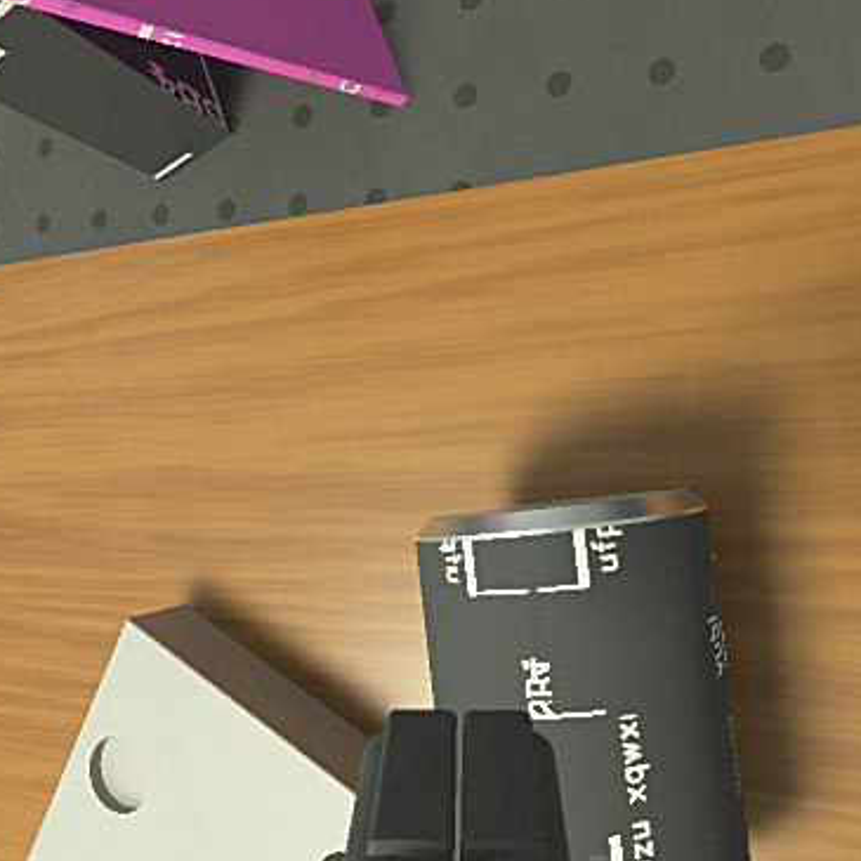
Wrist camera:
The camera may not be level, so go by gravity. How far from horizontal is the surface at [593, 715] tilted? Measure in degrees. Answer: 19
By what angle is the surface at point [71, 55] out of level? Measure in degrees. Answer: 90
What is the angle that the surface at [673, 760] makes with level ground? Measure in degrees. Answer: 44
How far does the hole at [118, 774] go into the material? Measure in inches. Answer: 0.2
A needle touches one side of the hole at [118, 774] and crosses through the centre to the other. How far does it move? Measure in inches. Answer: 1.1
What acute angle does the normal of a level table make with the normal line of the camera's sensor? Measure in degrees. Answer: 24
